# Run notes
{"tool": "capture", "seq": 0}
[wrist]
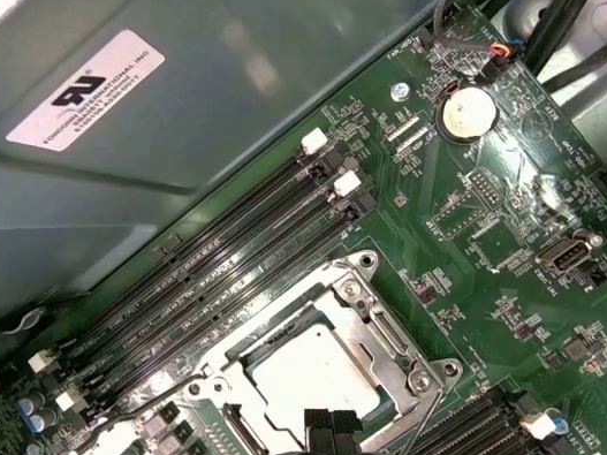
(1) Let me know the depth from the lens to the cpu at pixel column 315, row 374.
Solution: 184 mm
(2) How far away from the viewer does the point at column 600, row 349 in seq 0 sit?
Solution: 179 mm
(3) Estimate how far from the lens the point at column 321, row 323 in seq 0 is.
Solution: 185 mm
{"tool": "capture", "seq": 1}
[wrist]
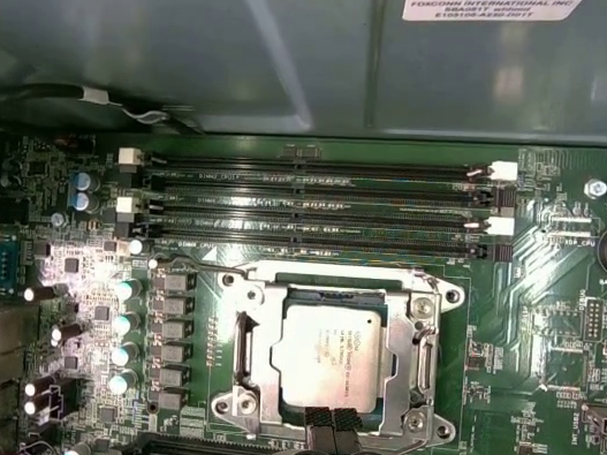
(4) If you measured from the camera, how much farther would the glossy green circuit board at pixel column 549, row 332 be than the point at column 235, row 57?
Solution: 58 mm
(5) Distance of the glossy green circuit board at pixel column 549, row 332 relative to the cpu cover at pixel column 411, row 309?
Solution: 56 mm
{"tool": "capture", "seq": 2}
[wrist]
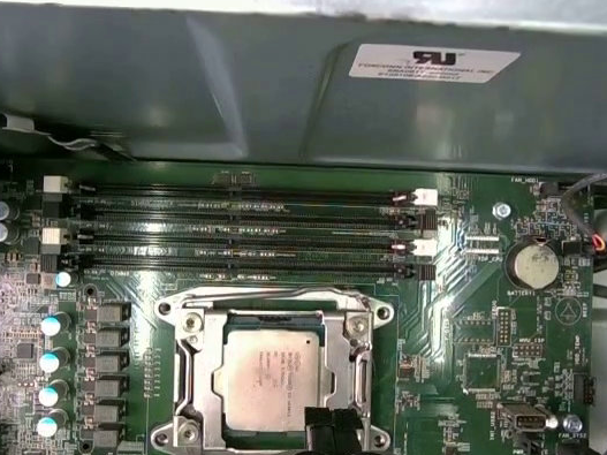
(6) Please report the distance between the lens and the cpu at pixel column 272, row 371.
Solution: 188 mm
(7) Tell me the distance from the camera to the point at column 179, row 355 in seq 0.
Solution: 198 mm
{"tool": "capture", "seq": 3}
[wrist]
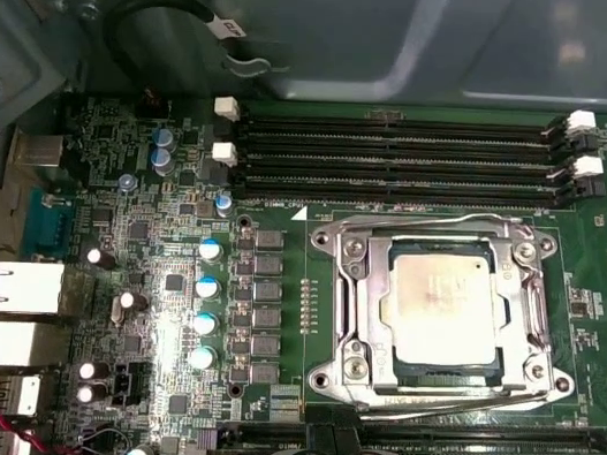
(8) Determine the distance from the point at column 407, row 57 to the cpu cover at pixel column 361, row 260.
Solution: 82 mm
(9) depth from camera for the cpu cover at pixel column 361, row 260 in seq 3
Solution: 182 mm
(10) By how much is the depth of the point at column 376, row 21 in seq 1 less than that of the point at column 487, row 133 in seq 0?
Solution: 90 mm
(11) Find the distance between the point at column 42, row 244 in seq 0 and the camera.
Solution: 134 mm
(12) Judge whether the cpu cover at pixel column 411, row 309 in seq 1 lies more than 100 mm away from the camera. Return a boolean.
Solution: True
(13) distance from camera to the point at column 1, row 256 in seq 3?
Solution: 157 mm
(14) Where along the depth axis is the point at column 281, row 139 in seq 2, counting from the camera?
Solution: 159 mm
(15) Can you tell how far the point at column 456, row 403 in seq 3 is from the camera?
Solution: 172 mm
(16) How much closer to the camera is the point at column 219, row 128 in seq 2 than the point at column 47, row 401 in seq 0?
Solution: 48 mm
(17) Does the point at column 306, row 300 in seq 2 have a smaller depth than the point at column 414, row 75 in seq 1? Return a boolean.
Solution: False
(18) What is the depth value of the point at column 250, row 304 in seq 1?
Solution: 193 mm
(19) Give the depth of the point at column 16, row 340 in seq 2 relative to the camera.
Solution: 189 mm
